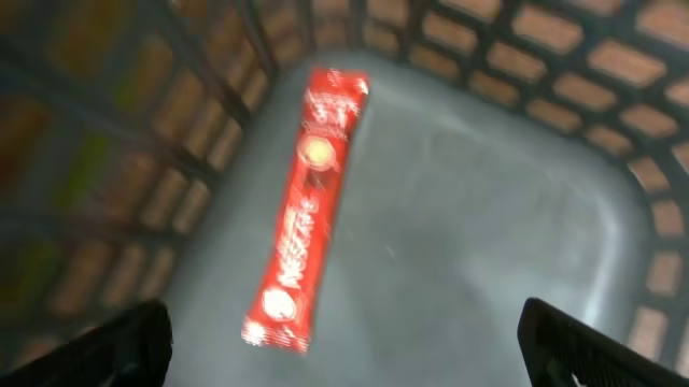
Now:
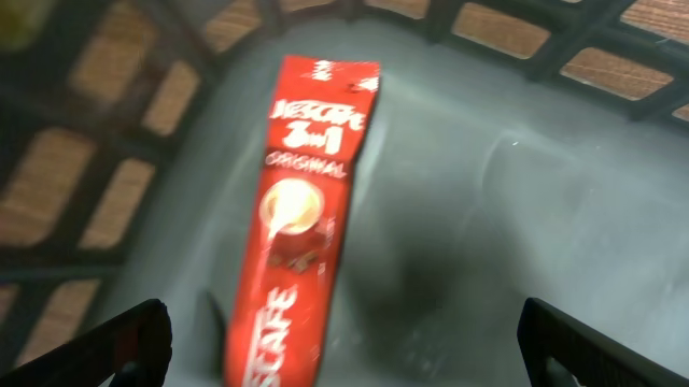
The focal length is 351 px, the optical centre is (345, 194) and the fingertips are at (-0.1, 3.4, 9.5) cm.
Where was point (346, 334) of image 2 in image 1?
[344, 230]
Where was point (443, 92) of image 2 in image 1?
[405, 96]
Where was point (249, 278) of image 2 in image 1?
[292, 189]
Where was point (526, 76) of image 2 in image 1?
[452, 87]
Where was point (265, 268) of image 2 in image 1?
[301, 186]
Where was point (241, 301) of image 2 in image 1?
[286, 204]
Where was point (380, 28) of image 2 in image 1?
[369, 57]
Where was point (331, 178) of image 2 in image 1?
[338, 139]
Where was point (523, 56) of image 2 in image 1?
[448, 75]
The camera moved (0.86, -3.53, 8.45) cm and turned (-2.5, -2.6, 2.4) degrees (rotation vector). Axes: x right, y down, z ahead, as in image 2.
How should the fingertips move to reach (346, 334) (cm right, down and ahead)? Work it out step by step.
Match in image 1: (344, 230)
Lens distortion: small
With the camera's turn undone = (344, 230) rotated by (2.5, 2.6, -2.4) degrees = (361, 214)
Disparity in y = 214 − 334 = -120 px
Pixels from centre = 214 − 194 = 20 px
Depth = (focal length × move down − pixels from centre × move ahead) / disparity = (351 × (-3.53) − 20 × 8.45) / (-120) = (-1239.03 − 169) / (-120) = -1408.03 / (-120) = 11.7 cm
Right of the camera = (x − centre x) × depth / focal length = (346 − 345) × 11.7 / 351 = 0.0 cm
Down from the camera = (y − centre y) × depth / focal length = (334 − 194) × 11.7 / 351 = 4.7 cm
Offset = (right, down, depth) − fingertips = (0.0, 4.7, 11.7) − (-0.1, 3.4, 9.5) = (0.1, 1.3, 2.2) cm
Between the fingers? no
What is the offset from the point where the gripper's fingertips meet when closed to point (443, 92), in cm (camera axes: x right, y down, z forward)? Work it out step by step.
Match in image 1: (405, 96)
Lens distortion: small
With the camera's turn undone = (405, 96) rotated by (2.5, 2.6, -2.4) degrees = (418, 76)
Disparity in x = 418 − 443 = -25 px
Pixels from centre = 418 − 345 = 73 px
Depth = (focal length × move right − pixels from centre × move ahead) / disparity = (351 × 0.86 − 73 × 8.45) / (-25) = (301.86 − 616.85) / (-25) = -314.99 / (-25) = 12.6 cm
Right of the camera = (x − centre x) × depth / focal length = (443 − 345) × 12.6 / 351 = 3.5 cm
Down from the camera = (y − centre y) × depth / focal length = (92 − 194) × 12.6 / 351 = -3.7 cm
Offset = (right, down, depth) − fingertips = (3.5, -3.7, 12.6) − (-0.1, 3.4, 9.5) = (3.6, -7.1, 3.1) cm
Between the fingers? no
